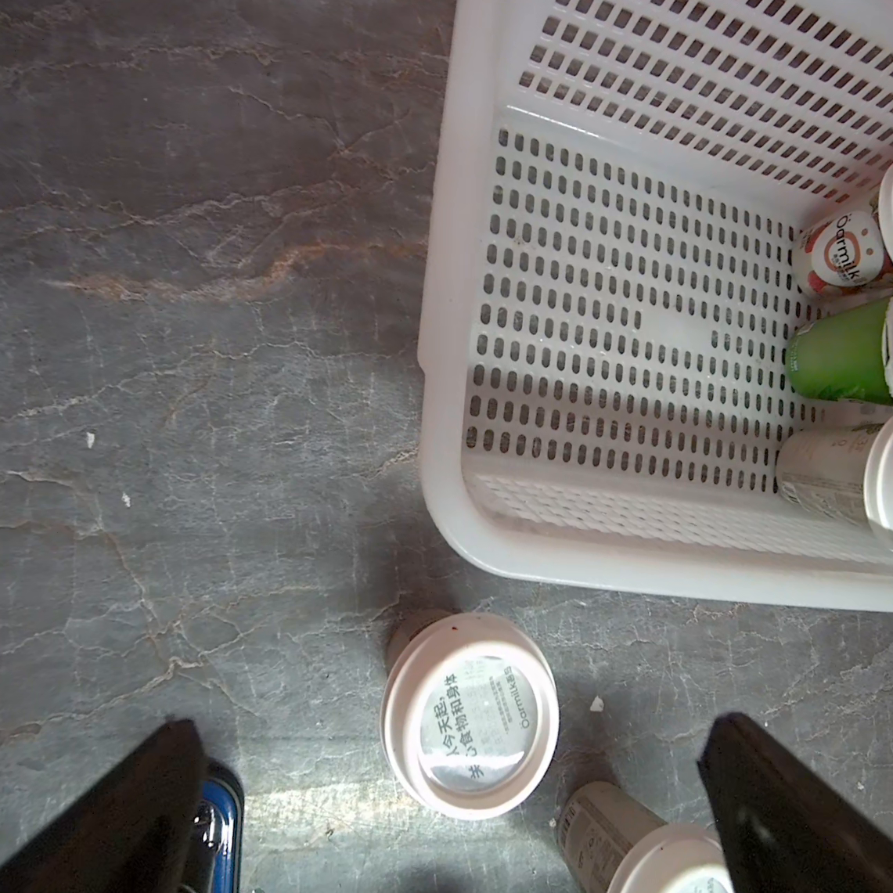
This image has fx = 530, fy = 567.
<question>If the camera pans right, does the basket at pixel 666,117 leave the frame later or earlier than whatever is at the centre right now?</question>
<answer>Later.</answer>
<question>Reading the photo left to right like a line of English text, do you come to the basket at pixel 666,117 after or before the photo's centre?</question>
<answer>After.</answer>
